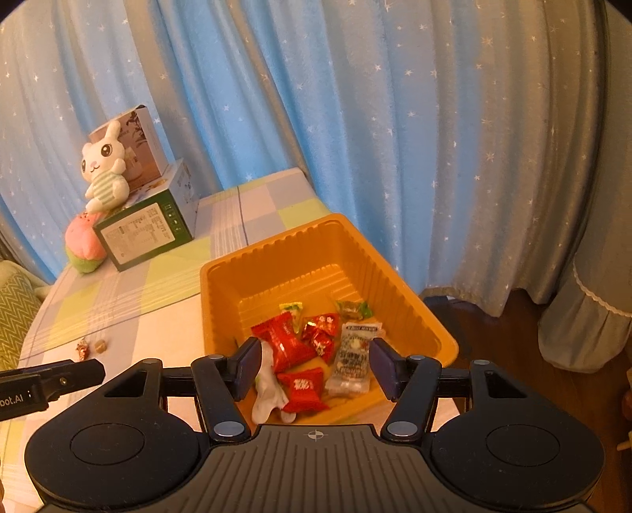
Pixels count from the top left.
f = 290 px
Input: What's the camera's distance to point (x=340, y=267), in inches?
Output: 17.0 inches
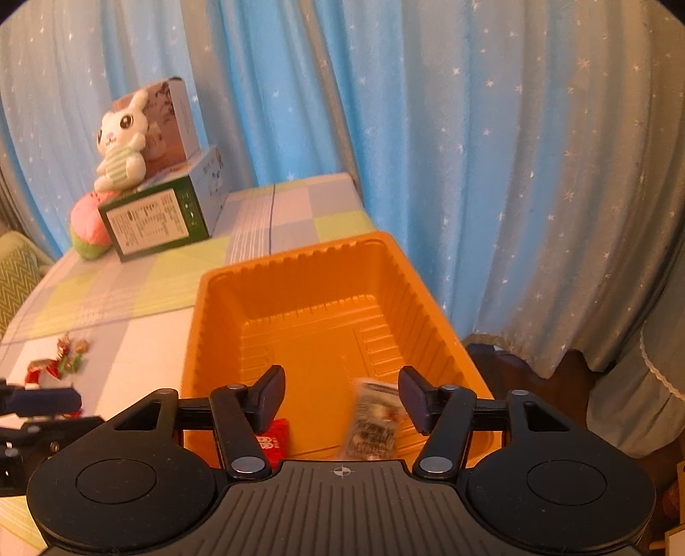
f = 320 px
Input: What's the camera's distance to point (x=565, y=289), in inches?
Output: 32.9 inches
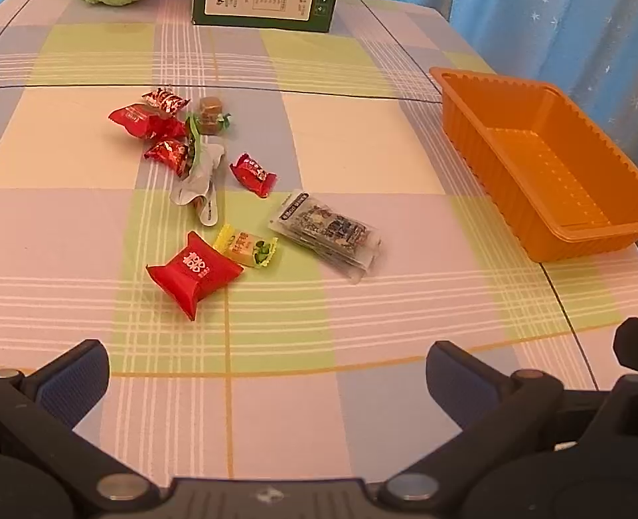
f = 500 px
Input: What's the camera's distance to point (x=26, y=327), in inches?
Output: 11.5 inches
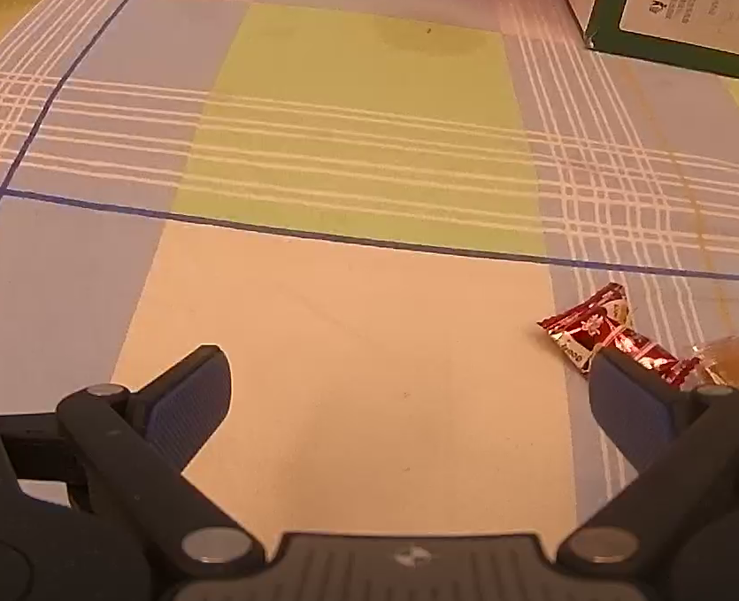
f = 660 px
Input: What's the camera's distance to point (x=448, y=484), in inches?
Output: 7.6 inches
